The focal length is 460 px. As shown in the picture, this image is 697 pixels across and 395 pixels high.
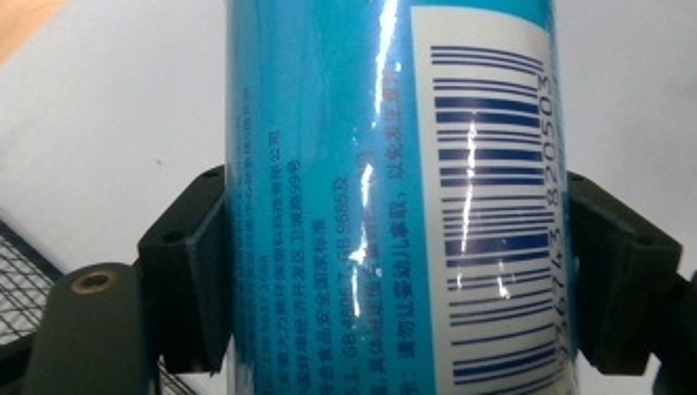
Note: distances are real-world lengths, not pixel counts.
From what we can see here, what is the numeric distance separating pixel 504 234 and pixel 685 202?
27.7 centimetres

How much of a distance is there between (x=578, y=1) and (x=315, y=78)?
315mm

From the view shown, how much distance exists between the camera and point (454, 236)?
0.223 ft

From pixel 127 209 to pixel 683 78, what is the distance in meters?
0.370

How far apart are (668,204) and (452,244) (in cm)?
27.7

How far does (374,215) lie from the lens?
0.222 feet

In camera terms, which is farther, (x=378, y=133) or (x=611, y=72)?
(x=611, y=72)

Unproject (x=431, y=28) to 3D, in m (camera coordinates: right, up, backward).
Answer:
(0.013, 0.026, -0.069)

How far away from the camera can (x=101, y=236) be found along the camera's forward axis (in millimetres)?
278

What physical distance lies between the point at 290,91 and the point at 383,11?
0.74 inches

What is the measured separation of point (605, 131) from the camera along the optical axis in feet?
0.945

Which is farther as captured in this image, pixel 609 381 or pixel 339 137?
pixel 609 381

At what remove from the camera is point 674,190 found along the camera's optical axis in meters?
0.278

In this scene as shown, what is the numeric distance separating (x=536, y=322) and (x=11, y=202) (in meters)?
0.319

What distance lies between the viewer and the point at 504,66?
0.237ft

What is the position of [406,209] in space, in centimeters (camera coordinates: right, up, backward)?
(0.9, -0.2, -6.7)

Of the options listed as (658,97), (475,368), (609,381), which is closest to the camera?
(475,368)

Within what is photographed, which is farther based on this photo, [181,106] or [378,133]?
[181,106]

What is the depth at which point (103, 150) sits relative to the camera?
29.2cm

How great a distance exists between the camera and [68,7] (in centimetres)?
31.6

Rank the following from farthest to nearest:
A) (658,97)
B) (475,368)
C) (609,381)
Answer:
(658,97), (609,381), (475,368)

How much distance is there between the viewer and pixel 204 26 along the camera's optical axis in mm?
312

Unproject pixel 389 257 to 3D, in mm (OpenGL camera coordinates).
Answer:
(6, -9, -67)
